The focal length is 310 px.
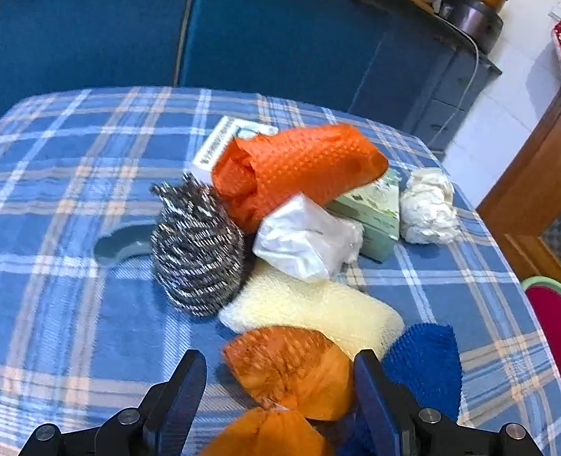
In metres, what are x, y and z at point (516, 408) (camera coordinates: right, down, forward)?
(0.165, 0.116, 0.136)

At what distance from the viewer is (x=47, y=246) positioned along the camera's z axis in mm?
141

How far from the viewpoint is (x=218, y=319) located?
14.1 cm

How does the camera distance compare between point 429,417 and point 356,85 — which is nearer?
point 429,417

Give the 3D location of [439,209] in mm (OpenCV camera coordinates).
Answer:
(110, -16, 192)

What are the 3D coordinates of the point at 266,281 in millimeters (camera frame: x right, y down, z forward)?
(-6, 24, 137)

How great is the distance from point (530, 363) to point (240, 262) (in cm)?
24.1

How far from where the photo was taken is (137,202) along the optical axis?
18.1cm

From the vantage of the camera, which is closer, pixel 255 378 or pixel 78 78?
pixel 255 378

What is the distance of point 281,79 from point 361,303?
0.58 m

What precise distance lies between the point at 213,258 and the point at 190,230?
0.049ft

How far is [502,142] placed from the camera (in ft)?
3.40

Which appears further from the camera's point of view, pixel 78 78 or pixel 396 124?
pixel 396 124

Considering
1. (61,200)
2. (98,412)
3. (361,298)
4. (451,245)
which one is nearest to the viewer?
(98,412)

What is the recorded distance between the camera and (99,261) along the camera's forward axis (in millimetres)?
135

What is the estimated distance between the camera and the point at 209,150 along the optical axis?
0.20m

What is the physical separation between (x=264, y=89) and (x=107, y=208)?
20.25 inches

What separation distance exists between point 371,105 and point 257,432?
874mm

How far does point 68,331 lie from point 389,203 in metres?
0.21

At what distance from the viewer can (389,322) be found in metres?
0.14

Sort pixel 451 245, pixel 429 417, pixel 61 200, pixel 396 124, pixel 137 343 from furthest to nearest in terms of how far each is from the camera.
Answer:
pixel 396 124, pixel 451 245, pixel 61 200, pixel 137 343, pixel 429 417

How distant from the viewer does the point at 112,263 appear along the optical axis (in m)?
0.14

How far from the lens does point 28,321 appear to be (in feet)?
0.36
